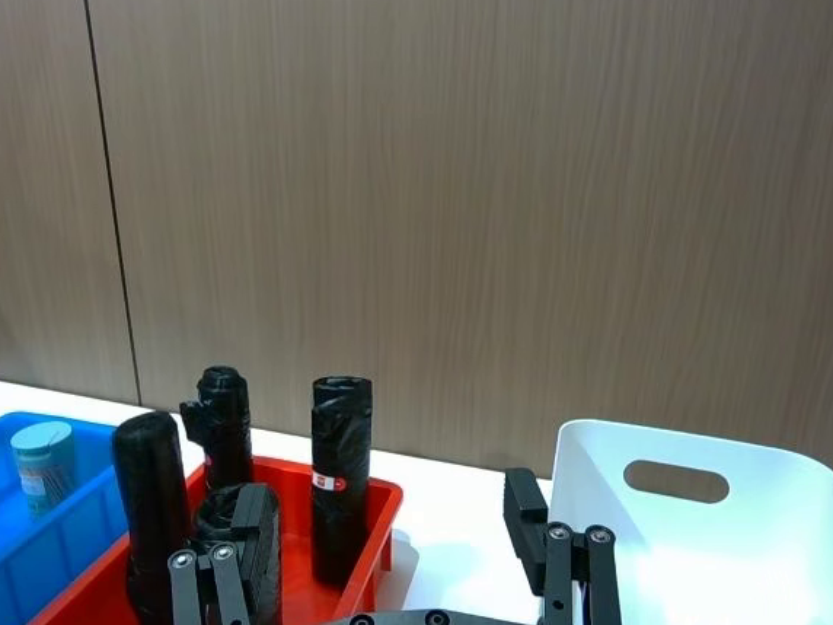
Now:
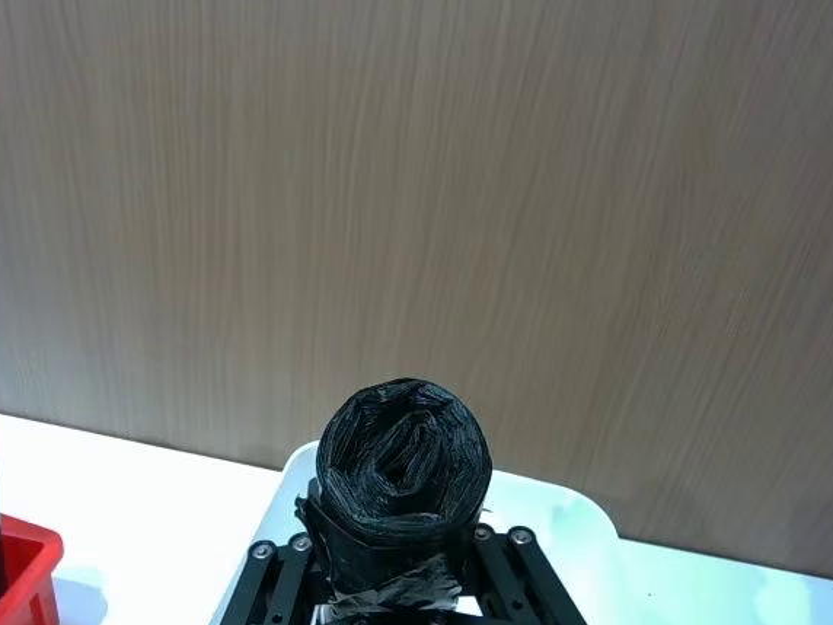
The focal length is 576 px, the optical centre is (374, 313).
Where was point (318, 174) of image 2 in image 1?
[555, 231]
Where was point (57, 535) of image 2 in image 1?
[398, 486]
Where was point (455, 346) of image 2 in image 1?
[665, 354]
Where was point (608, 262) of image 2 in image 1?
[790, 277]
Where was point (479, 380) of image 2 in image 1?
[687, 383]
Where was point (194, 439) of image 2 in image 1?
[443, 449]
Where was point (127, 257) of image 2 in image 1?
[405, 303]
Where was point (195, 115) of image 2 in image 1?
[466, 199]
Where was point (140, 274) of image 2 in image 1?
[414, 316]
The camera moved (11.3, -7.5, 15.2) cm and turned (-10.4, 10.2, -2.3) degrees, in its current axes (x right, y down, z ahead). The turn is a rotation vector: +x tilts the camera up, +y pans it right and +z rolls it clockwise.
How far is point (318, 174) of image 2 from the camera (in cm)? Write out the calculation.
In image 1: (555, 231)
Lens distortion: small
Without the rotation = (555, 231) rotated by (10.4, -10.2, 2.3) degrees = (457, 131)
Disparity in x = 457 - 318 = 139 px
Pixels from centre = 457 - 374 = 83 px
Depth = (focal length * move right - pixels from centre * move ahead) / disparity = (576 * 11.3 - 83 * 15.2) / 139 = (6508.8 - 1261.6) / 139 = 5247.2 / 139 = 37.7 cm
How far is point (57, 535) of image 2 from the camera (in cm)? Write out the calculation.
In image 1: (398, 486)
Lens distortion: small
Without the rotation = (398, 486) rotated by (10.4, -10.2, 2.3) degrees = (291, 376)
Disparity in x = 291 - 57 = 234 px
Pixels from centre = 291 - 374 = -83 px
Depth = (focal length * move right - pixels from centre * move ahead) / disparity = (576 * 11.3 - (-83) * 15.2) / 234 = (6508.8 - (-1261.6)) / 234 = 7770.4 / 234 = 33.2 cm
